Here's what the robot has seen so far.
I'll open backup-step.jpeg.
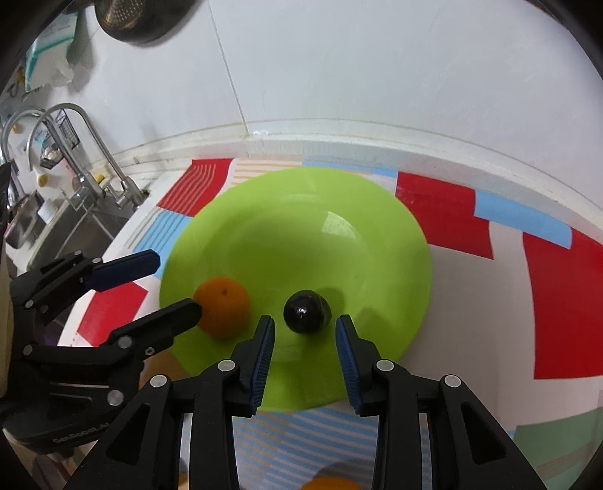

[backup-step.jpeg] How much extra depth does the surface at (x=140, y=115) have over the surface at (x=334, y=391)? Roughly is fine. 6 inches
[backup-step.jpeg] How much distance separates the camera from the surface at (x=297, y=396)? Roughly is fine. 5 inches
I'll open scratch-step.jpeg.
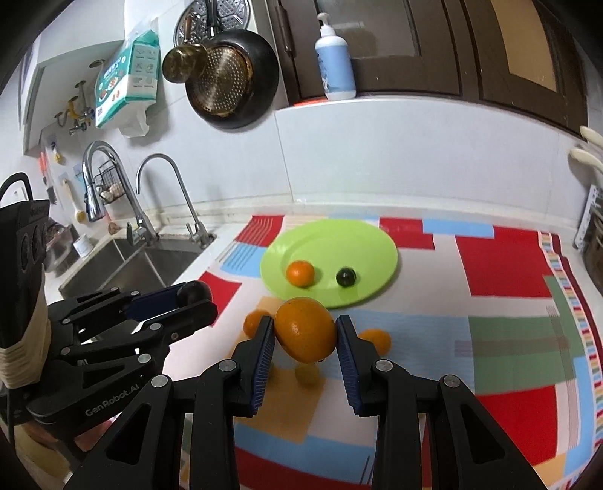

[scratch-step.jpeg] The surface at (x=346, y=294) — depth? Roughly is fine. 12 inches
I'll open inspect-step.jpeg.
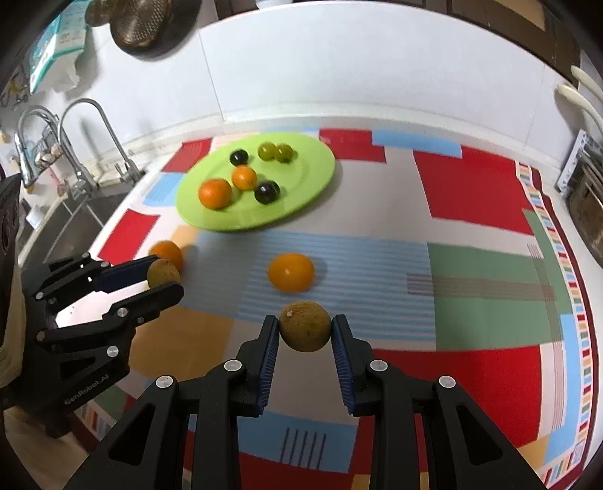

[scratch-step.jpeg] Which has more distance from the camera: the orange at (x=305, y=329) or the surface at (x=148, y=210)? the surface at (x=148, y=210)
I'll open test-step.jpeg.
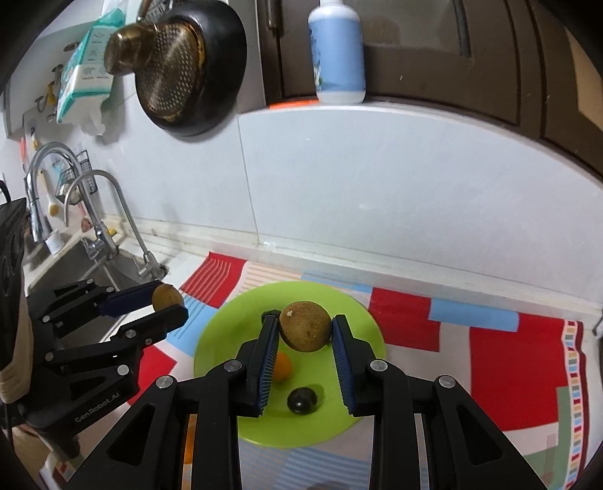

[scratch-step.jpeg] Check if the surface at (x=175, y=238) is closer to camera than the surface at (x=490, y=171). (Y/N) N
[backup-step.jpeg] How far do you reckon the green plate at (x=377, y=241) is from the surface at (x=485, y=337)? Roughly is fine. 5 inches
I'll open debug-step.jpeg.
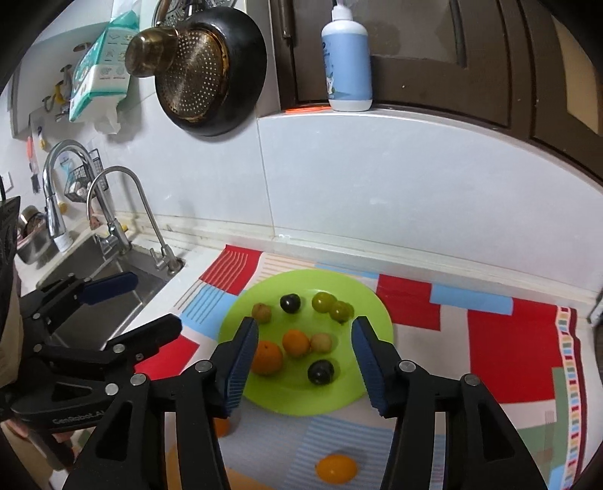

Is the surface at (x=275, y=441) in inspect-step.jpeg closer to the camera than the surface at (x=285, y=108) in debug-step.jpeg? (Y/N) Y
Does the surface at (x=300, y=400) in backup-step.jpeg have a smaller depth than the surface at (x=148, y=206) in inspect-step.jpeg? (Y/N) Y
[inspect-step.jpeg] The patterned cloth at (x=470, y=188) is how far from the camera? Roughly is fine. 10 inches
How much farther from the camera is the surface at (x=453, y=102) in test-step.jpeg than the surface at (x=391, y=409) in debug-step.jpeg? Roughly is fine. 5 inches
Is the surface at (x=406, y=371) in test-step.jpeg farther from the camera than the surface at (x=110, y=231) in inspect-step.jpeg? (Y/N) N
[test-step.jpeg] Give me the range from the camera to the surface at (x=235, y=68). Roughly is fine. 8 inches
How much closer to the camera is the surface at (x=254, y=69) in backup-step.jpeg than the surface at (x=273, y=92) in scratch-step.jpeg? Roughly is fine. 7 inches
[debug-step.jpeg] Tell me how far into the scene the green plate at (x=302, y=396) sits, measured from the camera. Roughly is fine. 8 inches
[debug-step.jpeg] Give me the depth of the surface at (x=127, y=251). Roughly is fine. 21 inches
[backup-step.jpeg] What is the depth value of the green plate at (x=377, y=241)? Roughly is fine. 7 inches
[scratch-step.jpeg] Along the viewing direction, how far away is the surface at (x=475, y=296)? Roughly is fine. 10 inches
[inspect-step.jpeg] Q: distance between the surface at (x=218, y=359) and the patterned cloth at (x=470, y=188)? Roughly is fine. 14 inches
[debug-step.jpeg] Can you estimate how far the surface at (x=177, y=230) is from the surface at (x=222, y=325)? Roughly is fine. 13 inches
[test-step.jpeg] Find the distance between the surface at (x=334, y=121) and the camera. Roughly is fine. 9 inches
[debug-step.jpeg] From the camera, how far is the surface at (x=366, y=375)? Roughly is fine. 3 inches
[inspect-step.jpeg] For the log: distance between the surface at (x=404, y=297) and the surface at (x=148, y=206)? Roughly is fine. 15 inches
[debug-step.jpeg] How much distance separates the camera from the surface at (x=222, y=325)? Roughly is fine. 11 inches
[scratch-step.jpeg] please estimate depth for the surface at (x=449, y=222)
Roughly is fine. 15 inches
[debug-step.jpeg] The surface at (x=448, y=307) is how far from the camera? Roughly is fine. 12 inches
